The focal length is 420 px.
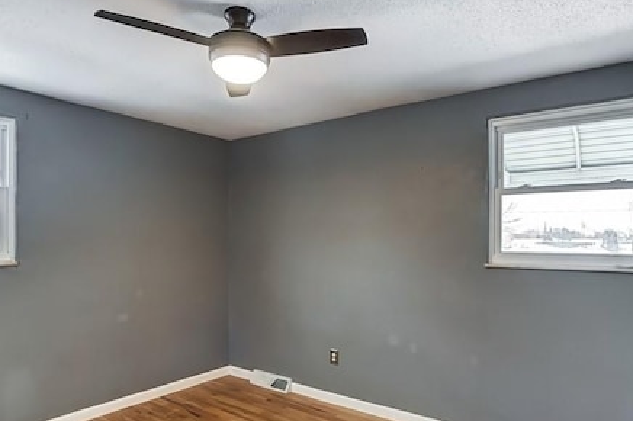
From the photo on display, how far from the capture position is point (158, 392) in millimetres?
3753

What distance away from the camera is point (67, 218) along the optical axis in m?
3.36

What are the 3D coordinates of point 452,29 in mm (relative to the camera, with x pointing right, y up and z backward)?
(685, 896, -2148)

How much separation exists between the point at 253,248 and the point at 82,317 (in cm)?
155

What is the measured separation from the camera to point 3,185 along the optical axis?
310cm

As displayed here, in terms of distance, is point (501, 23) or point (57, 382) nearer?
point (501, 23)

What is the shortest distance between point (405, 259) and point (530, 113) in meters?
1.32

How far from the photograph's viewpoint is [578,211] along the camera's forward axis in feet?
8.28

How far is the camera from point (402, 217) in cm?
327

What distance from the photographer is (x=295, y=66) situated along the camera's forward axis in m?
2.64

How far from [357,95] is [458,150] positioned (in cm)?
83

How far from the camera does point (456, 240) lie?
9.73 ft

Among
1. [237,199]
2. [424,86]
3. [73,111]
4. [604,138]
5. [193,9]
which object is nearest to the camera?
[193,9]

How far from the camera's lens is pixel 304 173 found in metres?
3.94

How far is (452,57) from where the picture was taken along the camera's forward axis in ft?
8.07

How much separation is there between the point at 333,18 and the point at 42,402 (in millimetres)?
3234

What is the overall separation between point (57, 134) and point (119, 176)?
1.72ft

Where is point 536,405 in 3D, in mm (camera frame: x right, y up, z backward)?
(1418, -1257, -2538)

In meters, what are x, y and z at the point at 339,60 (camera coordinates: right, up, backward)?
(0.14, 0.87, -2.54)

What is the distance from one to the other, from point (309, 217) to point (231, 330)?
1527 millimetres

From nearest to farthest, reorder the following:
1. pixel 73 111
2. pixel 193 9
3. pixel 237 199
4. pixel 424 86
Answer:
pixel 193 9, pixel 424 86, pixel 73 111, pixel 237 199
